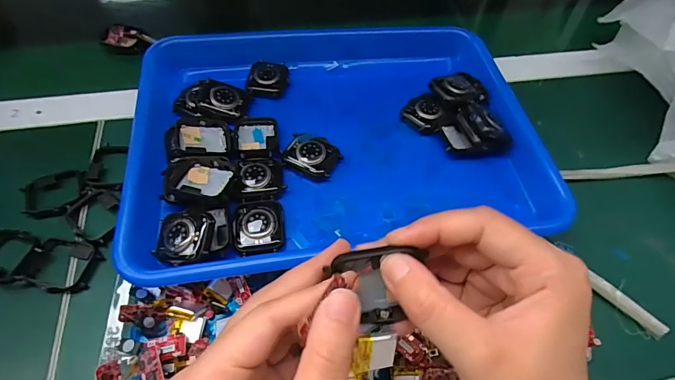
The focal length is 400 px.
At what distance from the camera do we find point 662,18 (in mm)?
373

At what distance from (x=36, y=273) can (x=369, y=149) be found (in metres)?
0.270

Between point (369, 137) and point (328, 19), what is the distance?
6.685ft

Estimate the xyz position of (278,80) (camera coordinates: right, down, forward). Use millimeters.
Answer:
(-56, -104, 376)

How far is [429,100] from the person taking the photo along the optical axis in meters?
0.362

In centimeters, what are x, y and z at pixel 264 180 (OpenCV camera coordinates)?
(-5.7, -0.8, 31.3)

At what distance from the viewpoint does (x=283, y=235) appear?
0.290 metres

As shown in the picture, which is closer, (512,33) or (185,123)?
(185,123)

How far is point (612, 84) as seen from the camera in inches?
15.75

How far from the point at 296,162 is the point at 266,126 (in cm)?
5.1

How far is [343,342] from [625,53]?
0.433 meters

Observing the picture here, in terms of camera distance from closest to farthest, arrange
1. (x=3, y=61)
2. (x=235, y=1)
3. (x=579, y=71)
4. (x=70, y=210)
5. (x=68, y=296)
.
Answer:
(x=68, y=296)
(x=70, y=210)
(x=579, y=71)
(x=235, y=1)
(x=3, y=61)

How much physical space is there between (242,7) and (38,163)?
93.4 centimetres

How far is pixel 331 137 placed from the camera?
0.349 m

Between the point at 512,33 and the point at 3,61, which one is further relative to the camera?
the point at 512,33

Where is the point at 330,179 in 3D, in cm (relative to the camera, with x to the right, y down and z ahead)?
(-0.6, -0.9, 32.4)

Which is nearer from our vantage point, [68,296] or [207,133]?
[68,296]

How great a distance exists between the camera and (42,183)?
327 millimetres

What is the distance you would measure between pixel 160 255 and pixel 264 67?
202 millimetres

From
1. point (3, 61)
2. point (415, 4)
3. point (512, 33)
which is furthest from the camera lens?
point (415, 4)

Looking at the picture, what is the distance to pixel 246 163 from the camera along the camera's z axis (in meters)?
0.316

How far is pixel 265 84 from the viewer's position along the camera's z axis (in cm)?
37.2

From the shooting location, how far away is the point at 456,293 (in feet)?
0.679
